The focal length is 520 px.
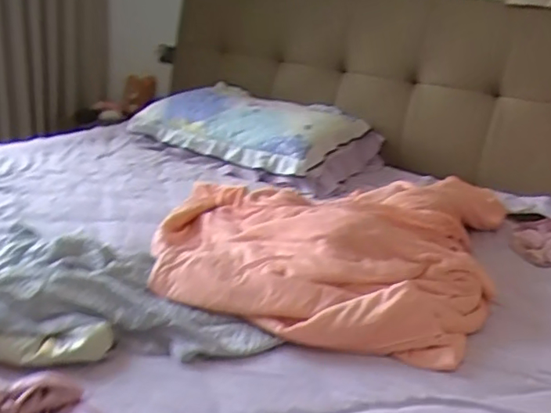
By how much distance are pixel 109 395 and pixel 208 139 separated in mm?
1157

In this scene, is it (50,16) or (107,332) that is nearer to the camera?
(107,332)

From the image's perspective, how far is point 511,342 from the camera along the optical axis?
953 mm

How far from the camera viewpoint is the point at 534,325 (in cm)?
104.5

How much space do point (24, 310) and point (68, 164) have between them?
2.829 feet

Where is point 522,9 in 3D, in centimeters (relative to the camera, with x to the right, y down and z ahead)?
(88.9, -70.8, 186.3)

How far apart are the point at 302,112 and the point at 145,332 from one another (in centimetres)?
128.4

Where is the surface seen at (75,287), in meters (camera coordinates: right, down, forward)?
(-0.319, 0.129, 0.839)

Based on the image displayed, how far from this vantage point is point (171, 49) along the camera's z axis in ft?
7.879

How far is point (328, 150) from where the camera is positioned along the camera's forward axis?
185.7 centimetres

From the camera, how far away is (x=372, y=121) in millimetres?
2066

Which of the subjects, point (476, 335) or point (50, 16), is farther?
point (50, 16)

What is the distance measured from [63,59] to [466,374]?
2147mm

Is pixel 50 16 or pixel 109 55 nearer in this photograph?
pixel 50 16

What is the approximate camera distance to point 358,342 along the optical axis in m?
0.861

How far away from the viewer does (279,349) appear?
0.855m

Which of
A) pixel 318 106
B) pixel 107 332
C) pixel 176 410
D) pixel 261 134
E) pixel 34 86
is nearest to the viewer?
pixel 176 410

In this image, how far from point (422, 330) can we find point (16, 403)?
611 mm

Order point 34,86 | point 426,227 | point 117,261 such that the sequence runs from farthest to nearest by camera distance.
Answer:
1. point 34,86
2. point 426,227
3. point 117,261

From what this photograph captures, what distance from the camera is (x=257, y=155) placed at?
168.7 centimetres

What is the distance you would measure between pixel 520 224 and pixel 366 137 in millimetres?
650

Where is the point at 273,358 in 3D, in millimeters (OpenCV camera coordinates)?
(-3, 242, 832)

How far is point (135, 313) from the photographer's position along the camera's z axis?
842 mm
